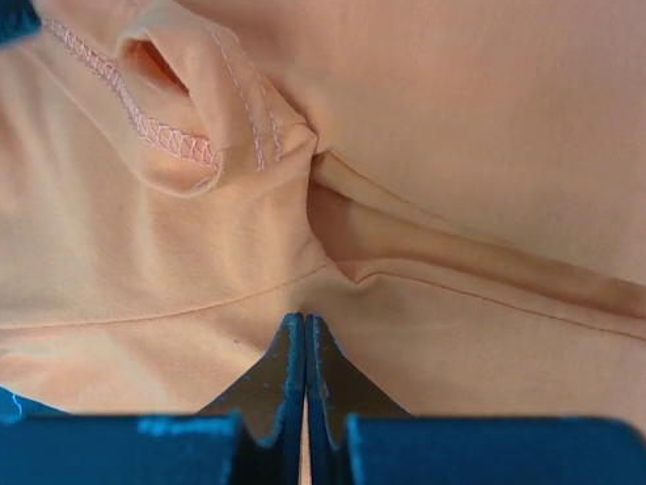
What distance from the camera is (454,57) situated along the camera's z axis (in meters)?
0.134

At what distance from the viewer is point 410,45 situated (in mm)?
137

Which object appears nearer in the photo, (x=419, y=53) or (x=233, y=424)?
(x=233, y=424)

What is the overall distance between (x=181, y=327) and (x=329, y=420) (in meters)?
0.101

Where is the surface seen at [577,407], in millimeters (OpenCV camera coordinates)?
(70, 45, 141)

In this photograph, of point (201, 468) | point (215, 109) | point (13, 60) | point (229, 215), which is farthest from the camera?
point (13, 60)

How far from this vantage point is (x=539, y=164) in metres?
0.131

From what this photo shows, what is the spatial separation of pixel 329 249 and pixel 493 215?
4.9cm

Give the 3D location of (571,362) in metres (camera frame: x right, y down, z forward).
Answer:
(0.067, 0.032, 0.138)

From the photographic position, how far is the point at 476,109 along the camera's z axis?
13.4 centimetres

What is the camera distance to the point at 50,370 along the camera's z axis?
0.194m

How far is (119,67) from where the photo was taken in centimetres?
14.6

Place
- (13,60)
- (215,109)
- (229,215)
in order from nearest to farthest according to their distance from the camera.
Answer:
1. (215,109)
2. (229,215)
3. (13,60)

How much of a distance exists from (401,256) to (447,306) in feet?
0.064

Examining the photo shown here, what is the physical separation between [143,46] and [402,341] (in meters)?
0.113

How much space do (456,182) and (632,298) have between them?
54mm

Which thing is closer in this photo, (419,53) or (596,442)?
(596,442)

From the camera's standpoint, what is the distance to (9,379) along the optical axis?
198 mm

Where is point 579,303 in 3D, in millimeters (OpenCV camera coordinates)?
(69, 16, 139)

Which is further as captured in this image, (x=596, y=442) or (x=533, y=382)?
(x=533, y=382)

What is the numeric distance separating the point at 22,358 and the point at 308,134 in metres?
0.143

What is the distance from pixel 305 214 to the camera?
0.487ft

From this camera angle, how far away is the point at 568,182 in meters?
0.129
